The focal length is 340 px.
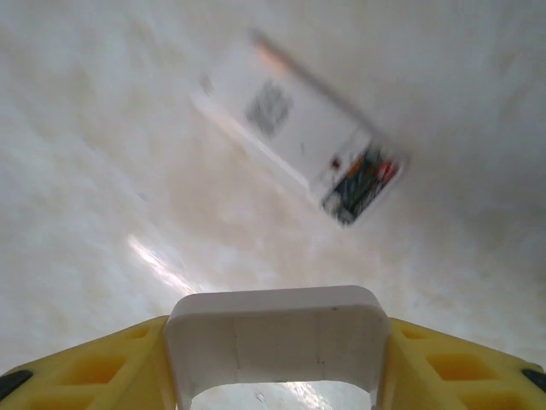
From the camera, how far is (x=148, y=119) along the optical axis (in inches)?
8.83

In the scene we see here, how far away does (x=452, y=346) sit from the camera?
7.3cm

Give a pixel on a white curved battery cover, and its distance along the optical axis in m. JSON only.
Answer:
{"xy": [275, 337], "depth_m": 0.085}

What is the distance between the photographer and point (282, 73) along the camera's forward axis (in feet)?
0.63

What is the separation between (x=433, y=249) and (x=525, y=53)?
4.87 inches

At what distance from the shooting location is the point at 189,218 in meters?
0.22

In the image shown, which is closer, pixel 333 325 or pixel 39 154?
pixel 333 325

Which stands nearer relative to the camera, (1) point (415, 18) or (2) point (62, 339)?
(1) point (415, 18)

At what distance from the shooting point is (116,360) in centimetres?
6.9

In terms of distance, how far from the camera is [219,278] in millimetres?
219

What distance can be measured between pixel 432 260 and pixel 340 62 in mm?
132

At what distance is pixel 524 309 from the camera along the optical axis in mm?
192

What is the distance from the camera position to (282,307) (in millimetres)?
81

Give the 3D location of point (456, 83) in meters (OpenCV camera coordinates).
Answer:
(0.108, -0.074, 0.196)

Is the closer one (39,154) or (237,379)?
(237,379)

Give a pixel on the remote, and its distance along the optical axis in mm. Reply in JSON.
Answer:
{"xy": [290, 137], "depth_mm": 193}

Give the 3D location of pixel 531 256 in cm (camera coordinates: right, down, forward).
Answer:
(14.9, 2.8, 19.1)

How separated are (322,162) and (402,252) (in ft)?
0.24
